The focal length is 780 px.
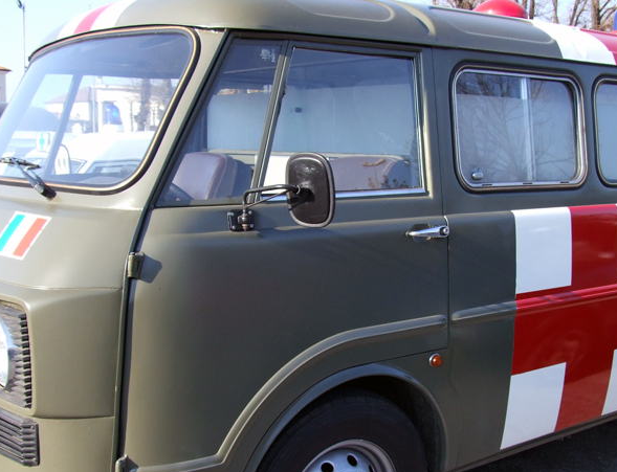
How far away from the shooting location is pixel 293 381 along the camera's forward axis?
2725 millimetres

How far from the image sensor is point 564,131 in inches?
150

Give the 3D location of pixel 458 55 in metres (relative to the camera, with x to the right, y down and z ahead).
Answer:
(0.63, -0.76, 3.33)

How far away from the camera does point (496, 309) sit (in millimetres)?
3327

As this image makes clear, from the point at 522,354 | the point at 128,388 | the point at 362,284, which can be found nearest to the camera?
the point at 128,388

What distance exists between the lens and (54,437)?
247cm

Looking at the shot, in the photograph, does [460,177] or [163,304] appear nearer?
[163,304]

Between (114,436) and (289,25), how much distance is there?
5.11ft

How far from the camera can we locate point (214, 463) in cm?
258

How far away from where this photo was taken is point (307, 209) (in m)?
2.69

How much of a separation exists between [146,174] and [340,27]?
3.12 ft

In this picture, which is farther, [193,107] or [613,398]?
[613,398]

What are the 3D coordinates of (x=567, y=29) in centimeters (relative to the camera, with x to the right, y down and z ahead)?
(134, -106, 406)

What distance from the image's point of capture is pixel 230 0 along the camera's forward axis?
2827 mm

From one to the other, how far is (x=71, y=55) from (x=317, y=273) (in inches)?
56.6

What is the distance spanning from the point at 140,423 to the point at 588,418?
2431 mm

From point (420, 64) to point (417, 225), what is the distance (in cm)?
66

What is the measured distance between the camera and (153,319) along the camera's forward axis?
2.47 meters

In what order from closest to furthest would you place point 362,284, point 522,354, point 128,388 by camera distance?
point 128,388 → point 362,284 → point 522,354

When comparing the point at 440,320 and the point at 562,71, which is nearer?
the point at 440,320

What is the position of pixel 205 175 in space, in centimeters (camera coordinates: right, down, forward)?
(-35, -21, 270)

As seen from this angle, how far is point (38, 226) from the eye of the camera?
2.68 metres

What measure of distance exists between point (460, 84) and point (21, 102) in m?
1.91
